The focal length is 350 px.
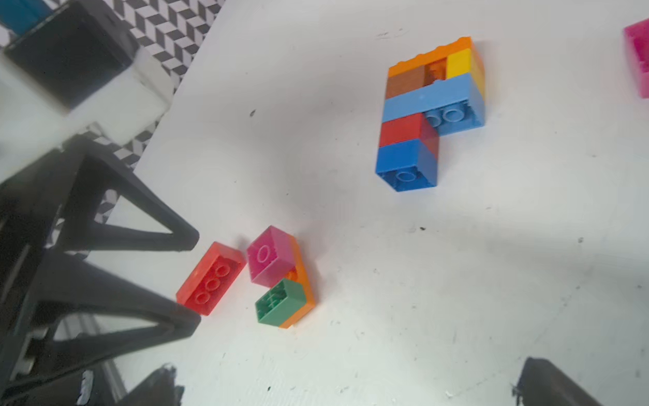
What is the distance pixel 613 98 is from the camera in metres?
0.18

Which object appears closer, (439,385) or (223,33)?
(439,385)

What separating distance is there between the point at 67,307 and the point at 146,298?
0.03 metres

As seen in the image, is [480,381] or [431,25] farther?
[431,25]

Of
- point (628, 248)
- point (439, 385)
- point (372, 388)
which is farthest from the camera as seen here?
point (372, 388)

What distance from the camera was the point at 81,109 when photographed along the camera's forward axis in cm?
12.5

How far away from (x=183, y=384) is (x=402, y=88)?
0.938 feet

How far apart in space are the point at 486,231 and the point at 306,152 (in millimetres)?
171

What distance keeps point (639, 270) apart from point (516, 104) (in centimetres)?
10.3

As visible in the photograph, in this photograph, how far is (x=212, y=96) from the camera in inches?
19.73

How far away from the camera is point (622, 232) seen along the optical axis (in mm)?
159

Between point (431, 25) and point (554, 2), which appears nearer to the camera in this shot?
point (554, 2)

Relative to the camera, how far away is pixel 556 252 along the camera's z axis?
17.2cm

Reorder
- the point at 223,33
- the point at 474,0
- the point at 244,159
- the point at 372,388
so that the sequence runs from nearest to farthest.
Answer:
the point at 372,388 → the point at 474,0 → the point at 244,159 → the point at 223,33

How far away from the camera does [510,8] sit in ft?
0.78

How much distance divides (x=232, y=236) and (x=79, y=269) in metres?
0.18

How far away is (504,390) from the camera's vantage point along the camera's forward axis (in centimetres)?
16.7

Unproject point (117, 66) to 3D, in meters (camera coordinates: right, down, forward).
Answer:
(-0.073, -0.046, 0.121)

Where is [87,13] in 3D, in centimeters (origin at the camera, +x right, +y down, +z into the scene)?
(-7.9, -5.9, 11.2)

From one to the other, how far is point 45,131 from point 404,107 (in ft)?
0.61

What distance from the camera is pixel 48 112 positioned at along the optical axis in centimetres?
12.3

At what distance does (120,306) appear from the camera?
16.7 cm

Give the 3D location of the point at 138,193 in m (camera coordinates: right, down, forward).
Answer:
(-0.113, -0.006, 0.212)
